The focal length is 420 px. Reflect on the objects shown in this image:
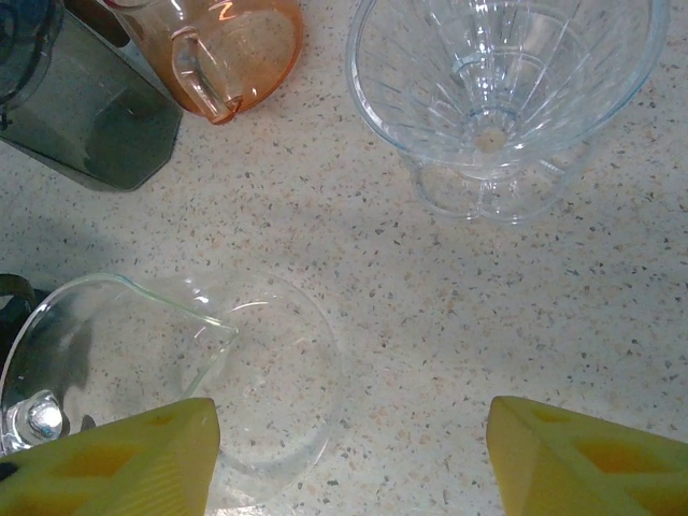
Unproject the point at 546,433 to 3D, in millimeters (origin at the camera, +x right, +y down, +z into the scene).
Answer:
(34, 29, 71)

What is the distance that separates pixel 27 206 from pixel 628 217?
41.1 cm

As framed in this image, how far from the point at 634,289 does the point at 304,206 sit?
172 mm

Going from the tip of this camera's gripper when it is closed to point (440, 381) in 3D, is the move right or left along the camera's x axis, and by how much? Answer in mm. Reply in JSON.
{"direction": "right", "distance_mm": 44}

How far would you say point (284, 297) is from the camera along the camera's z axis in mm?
241

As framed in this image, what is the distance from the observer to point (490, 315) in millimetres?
202

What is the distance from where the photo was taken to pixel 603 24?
0.485ft

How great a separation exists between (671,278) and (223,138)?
263 mm

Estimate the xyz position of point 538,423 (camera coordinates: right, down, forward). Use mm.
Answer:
(35, 29, 76)

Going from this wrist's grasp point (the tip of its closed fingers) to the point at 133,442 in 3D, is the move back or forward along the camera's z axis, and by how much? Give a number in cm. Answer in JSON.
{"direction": "back", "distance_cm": 2.2}

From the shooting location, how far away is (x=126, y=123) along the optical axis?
0.260 m

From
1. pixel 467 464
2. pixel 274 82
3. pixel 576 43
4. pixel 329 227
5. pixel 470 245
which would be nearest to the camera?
pixel 576 43

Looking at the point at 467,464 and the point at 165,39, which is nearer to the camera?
the point at 467,464

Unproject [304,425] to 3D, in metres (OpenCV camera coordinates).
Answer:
(-0.021, 0.085, 0.219)

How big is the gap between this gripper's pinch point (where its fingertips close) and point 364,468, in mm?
130

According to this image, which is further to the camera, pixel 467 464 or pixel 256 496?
pixel 256 496

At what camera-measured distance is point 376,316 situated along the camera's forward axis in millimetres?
221

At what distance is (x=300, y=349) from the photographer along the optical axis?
0.230 m

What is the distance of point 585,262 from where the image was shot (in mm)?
194

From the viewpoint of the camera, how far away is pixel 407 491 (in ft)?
0.642

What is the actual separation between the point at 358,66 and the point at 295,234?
0.109m

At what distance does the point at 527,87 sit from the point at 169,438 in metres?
0.202

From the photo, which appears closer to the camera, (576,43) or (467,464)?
(576,43)

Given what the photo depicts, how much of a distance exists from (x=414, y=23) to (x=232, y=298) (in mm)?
173

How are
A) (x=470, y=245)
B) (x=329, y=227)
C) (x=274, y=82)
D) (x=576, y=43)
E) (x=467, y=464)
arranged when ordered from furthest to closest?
(x=274, y=82)
(x=329, y=227)
(x=470, y=245)
(x=467, y=464)
(x=576, y=43)

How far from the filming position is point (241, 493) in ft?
0.725

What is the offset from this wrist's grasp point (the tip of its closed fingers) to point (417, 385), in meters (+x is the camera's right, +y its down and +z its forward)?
(0.034, 0.026, 0.113)
